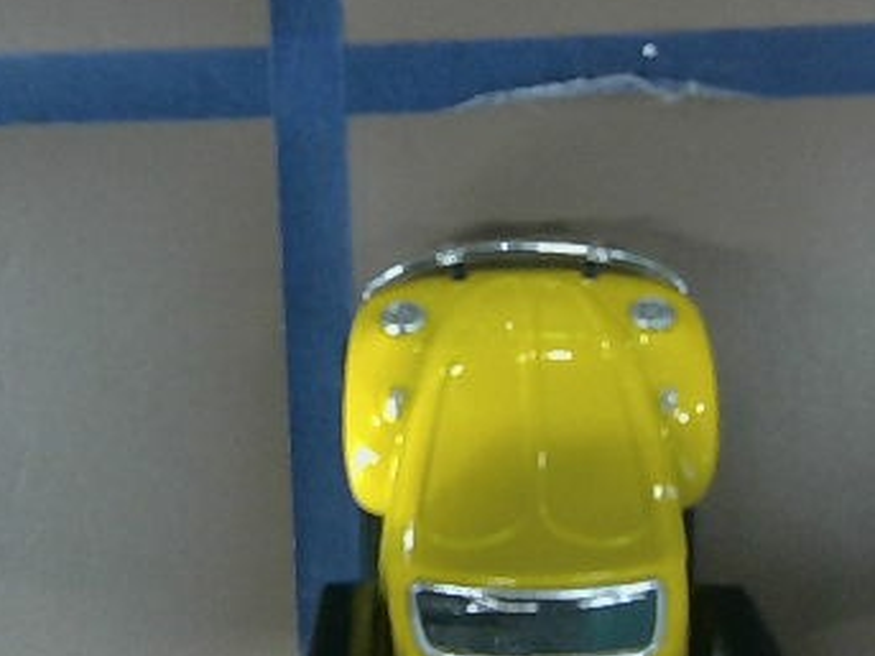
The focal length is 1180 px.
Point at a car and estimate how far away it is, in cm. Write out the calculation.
Location: (531, 379)
Endpoints: (378, 539), (687, 539)
Size in the image = 687 − 378 = 309 px
True size ≈ 3.6 cm
Distance from the camera = focal length × true size ÷ size in the image = 1180 × 3.6 ÷ 309 = 13.7 cm
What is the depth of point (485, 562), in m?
0.136
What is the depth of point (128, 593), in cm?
17.4
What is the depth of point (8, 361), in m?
0.171
